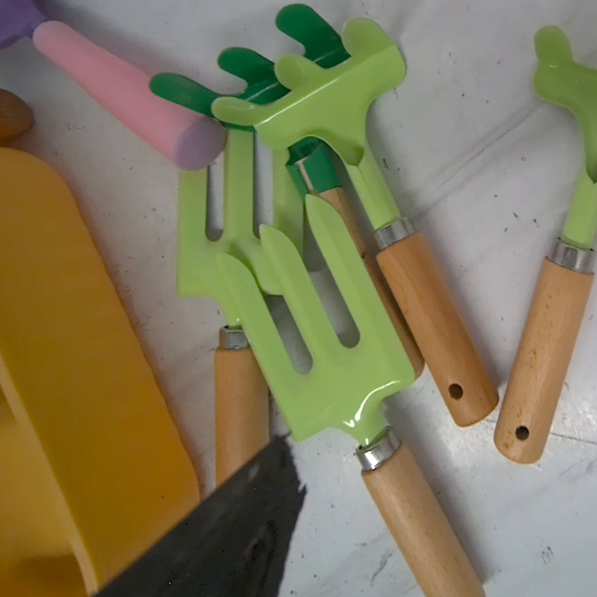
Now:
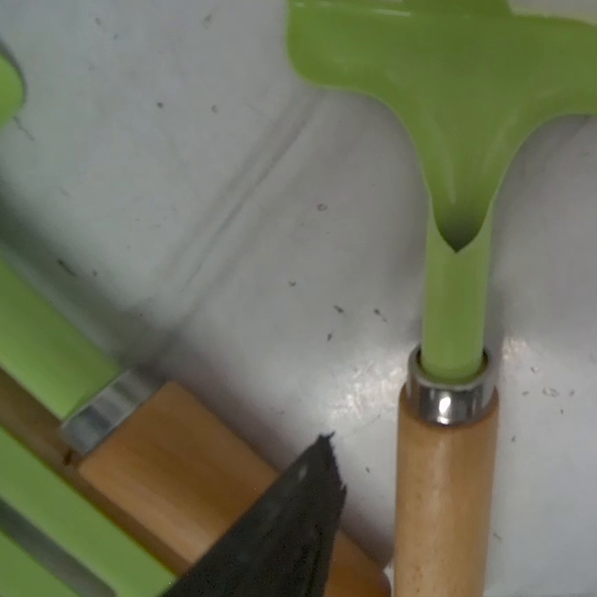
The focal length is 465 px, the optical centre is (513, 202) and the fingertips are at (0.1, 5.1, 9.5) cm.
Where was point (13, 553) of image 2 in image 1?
[313, 296]
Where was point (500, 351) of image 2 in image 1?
[595, 258]
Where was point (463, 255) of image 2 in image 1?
out of view
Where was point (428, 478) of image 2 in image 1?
[554, 296]
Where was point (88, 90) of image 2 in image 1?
[432, 82]
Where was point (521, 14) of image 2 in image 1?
out of view
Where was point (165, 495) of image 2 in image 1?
[414, 285]
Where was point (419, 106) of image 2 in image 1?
[589, 116]
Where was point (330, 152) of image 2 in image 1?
[535, 133]
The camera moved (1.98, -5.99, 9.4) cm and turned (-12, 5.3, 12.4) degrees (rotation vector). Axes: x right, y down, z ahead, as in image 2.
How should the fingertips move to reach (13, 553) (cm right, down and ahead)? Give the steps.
In image 1: (313, 296)
Lens distortion: small
Corrected for the turn = (313, 296) rotated by (12, -5.3, -12.4) degrees = (282, 246)
Disparity in y = 246 - 553 = -307 px
Pixels from centre = 246 - 202 = 44 px
Depth = (focal length × move down - pixels from centre × move ahead) / disparity = (465 × (-5.99) - 44 × 9.4) / (-307) = (-2785.35 - 413.6) / (-307) = -3198.95 / (-307) = 10.4 cm
Right of the camera ≈ -11.2 cm
Down from the camera ≈ 7.4 cm
Offset = (right, down, depth) - fingertips = (-11.2, 7.4, 10.4) - (0.1, 5.1, 9.5) = (-11.3, 2.3, 0.9) cm
Between the fingers? no
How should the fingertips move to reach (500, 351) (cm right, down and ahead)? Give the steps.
In image 1: (595, 258)
Lens distortion: small
Corrected for the turn = (595, 258) rotated by (12, -5.3, -12.4) degrees = (551, 147)
Disparity in y = 147 - 351 = -204 px
Pixels from centre = 147 - 202 = -55 px
Depth = (focal length × move down - pixels from centre × move ahead) / disparity = (465 × (-5.99) - (-55) × 9.4) / (-204) = (-2785.35 - (-517)) / (-204) = -2268.35 / (-204) = 11.1 cm
Right of the camera ≈ -0.3 cm
Down from the camera ≈ 3.3 cm
Offset = (right, down, depth) - fingertips = (-0.3, 3.3, 11.1) - (0.1, 5.1, 9.5) = (-0.4, -1.8, 1.6) cm
Between the fingers? no
